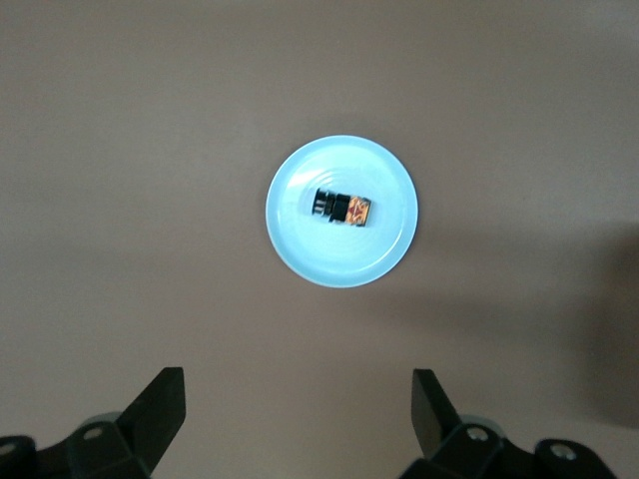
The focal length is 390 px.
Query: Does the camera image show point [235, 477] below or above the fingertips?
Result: below
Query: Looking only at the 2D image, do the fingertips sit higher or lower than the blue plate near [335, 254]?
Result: lower
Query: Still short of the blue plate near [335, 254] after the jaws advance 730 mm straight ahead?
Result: no
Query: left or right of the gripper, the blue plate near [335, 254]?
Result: right
